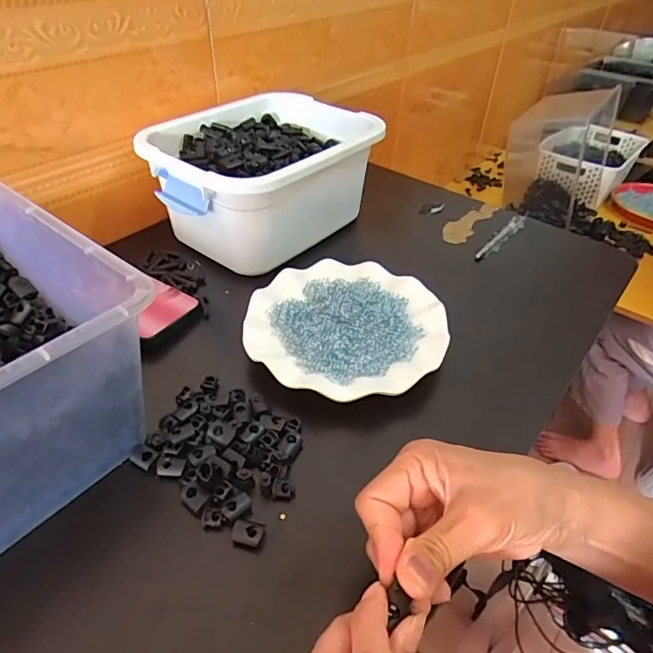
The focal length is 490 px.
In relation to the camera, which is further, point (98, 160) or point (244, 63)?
point (244, 63)

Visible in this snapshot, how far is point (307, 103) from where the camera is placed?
0.612 m

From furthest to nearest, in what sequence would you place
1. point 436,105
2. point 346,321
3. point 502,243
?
point 436,105 → point 502,243 → point 346,321

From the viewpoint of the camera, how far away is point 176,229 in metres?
0.555

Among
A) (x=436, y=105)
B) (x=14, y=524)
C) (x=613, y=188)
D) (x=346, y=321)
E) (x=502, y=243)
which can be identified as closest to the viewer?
(x=14, y=524)

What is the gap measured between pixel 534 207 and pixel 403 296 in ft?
2.449

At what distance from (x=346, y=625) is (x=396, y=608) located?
0.082 feet

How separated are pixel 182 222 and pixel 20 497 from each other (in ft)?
1.081

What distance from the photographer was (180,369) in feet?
1.573

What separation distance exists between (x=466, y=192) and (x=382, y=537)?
1.101m

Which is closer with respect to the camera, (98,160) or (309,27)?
(98,160)

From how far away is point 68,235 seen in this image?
0.325 m

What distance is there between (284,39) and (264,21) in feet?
0.106

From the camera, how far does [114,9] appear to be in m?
0.471

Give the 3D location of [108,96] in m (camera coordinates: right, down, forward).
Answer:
(-0.227, -0.239, 0.505)

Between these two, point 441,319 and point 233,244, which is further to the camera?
point 233,244

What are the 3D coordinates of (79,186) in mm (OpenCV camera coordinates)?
(-264, -149, 519)

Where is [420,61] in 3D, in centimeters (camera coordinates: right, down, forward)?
(18.2, -51.4, 94.3)

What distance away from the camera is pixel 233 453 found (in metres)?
0.354

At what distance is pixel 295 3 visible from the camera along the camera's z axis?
0.636 m

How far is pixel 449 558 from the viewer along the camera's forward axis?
0.237 m

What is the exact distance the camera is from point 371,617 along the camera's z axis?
212mm

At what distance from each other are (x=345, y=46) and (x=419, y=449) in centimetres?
67.1
